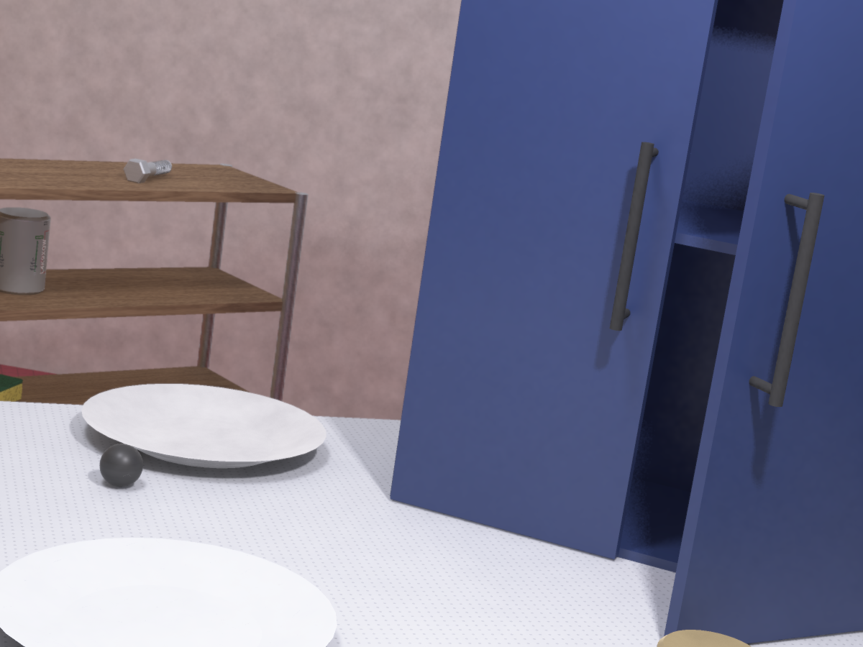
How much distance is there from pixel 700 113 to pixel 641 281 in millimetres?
269

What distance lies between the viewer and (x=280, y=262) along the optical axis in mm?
4132

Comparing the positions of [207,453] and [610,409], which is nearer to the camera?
[610,409]

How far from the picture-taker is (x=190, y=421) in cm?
173.6

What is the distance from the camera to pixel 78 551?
4.335 feet

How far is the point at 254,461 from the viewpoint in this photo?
1578 millimetres

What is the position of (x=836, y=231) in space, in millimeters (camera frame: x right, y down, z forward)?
(317, -72, 1297)

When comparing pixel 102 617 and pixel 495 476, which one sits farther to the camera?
pixel 495 476

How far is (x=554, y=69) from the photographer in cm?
146.5

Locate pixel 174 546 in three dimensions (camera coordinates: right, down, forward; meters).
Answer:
(-0.211, 0.183, 1.357)

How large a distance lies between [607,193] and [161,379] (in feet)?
4.119

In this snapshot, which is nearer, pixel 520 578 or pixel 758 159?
pixel 758 159

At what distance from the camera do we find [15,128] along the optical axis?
4.140 metres

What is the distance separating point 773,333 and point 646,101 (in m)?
0.262

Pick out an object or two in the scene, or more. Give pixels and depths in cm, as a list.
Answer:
- ball (121, 465): 150.8 cm

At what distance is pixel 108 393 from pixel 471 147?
492mm

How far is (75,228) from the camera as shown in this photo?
4178 millimetres

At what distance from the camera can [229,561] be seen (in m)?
1.348
